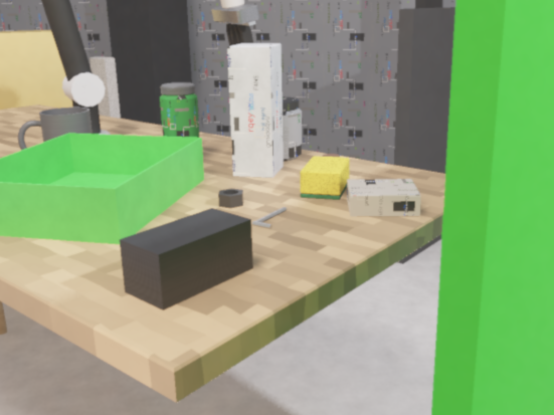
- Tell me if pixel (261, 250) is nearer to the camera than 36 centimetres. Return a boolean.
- false
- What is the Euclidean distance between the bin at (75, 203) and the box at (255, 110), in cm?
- 32.5 centimetres
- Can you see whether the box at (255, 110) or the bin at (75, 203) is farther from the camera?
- the box
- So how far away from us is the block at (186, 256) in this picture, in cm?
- 55.3 centimetres
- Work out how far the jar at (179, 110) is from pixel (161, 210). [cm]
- 25.7 centimetres
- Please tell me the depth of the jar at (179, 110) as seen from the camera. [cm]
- 99.6 centimetres
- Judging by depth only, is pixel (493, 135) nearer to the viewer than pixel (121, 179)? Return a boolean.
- true
